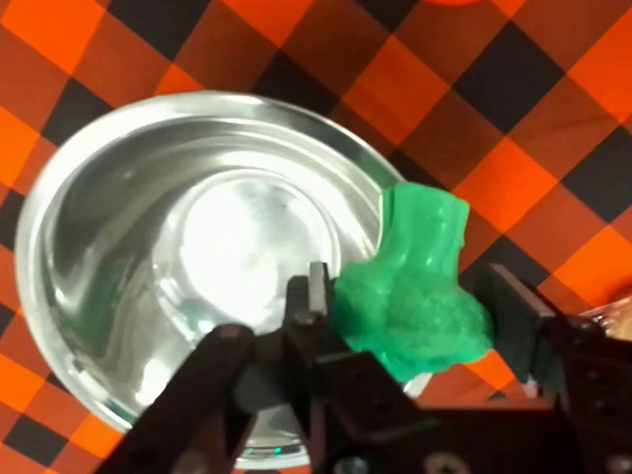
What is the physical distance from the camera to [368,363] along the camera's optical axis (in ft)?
0.330

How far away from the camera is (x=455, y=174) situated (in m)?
0.261

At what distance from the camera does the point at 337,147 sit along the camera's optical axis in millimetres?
189

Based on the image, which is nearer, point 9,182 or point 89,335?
point 89,335

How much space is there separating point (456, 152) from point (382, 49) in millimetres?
66

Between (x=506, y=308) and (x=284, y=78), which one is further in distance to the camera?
(x=284, y=78)

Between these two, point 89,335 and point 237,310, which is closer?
point 89,335

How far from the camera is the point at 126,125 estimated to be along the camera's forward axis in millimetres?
189

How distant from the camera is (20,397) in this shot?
34.7 centimetres

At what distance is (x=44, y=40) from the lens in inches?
9.75

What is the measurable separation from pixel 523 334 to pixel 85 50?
24.3 centimetres

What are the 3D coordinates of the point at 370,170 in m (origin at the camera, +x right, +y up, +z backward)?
(0.022, 0.027, -0.195)

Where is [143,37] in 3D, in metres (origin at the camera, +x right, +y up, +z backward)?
(-0.087, 0.101, -0.244)

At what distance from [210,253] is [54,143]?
0.105 m

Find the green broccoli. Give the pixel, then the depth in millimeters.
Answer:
[413, 303], 137 millimeters

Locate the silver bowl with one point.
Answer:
(83, 257)

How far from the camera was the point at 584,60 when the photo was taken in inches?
9.26

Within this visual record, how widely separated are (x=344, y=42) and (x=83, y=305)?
184 millimetres

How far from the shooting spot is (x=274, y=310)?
282mm
